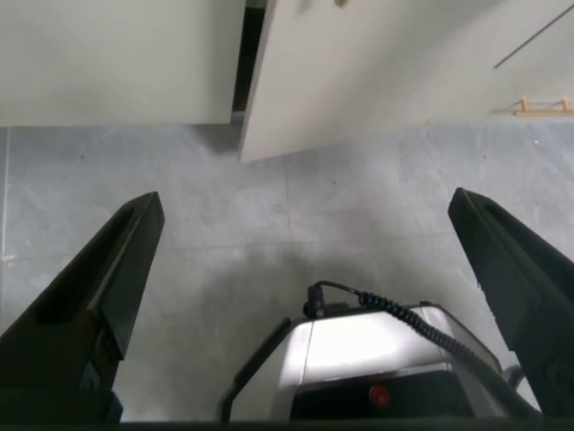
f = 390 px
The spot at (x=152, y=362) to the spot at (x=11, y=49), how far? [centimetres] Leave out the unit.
56.8
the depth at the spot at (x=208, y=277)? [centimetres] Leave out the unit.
79.4
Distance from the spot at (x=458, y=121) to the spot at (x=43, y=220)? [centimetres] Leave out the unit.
86.6
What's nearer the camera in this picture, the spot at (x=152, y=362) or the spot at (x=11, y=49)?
spot at (x=11, y=49)
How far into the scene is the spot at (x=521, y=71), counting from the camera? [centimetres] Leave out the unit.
66.0
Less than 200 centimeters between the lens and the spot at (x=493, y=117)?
Yep.
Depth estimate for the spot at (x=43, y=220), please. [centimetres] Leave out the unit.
74.3
